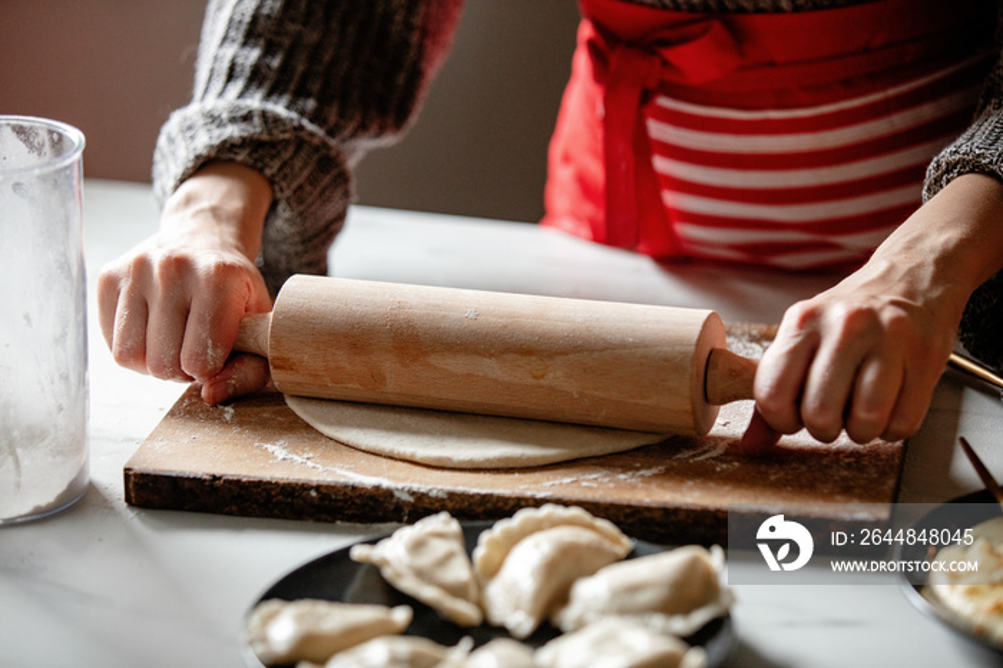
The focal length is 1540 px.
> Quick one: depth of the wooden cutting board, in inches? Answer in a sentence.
The wooden cutting board sits about 31.7 in away.
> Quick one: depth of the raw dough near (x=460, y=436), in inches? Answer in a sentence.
The raw dough near (x=460, y=436) sits about 33.8 in away.
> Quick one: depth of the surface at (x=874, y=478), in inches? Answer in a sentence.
The surface at (x=874, y=478) sits about 32.4 in away.
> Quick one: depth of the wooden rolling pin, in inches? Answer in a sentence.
The wooden rolling pin sits about 34.0 in away.
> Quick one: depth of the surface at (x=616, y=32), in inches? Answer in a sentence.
The surface at (x=616, y=32) sits about 44.1 in away.
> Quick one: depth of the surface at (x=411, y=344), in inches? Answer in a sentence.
The surface at (x=411, y=344) sits about 34.5 in away.
